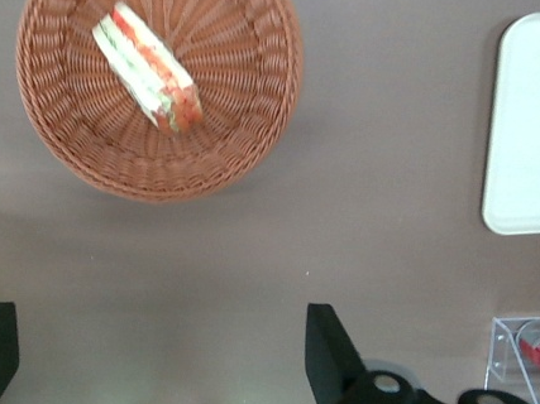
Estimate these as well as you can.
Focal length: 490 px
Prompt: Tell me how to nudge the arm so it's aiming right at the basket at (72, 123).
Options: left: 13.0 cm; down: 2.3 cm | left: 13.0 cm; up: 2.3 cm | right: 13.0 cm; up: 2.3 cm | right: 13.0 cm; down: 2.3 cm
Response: left: 13.0 cm; up: 2.3 cm

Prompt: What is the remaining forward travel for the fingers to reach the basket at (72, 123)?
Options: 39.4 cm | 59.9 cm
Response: 39.4 cm

